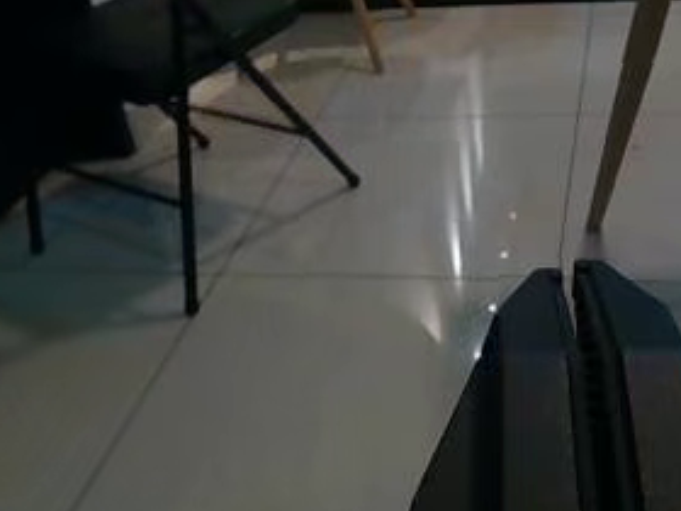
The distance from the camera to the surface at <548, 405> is 8 cm.
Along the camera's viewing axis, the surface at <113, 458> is 120 cm out.
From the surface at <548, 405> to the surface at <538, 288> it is 2 cm.
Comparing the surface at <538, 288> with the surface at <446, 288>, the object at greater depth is the surface at <446, 288>.
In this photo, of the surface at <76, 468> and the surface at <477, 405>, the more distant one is the surface at <76, 468>.
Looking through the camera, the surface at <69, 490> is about 117 cm away.
